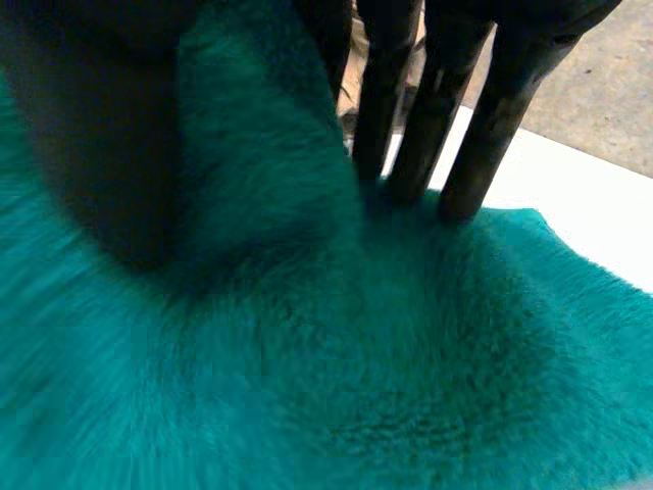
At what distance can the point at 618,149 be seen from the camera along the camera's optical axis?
528mm

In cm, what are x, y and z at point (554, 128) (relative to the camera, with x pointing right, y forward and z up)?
(34.8, 59.9, 17.1)

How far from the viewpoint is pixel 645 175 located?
0.505 m

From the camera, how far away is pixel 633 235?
30.7 centimetres

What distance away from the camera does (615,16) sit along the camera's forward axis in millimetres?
514

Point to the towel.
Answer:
(408,388)

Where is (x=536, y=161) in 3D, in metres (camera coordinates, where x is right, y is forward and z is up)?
(0.246, 0.462, 0.092)

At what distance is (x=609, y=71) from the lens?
52.7 centimetres

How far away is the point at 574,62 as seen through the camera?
0.563 metres

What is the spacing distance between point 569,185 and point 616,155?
0.203 meters

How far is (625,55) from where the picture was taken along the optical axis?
509mm

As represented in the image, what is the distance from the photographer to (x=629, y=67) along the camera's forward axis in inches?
20.02

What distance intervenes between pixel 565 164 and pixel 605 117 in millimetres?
134
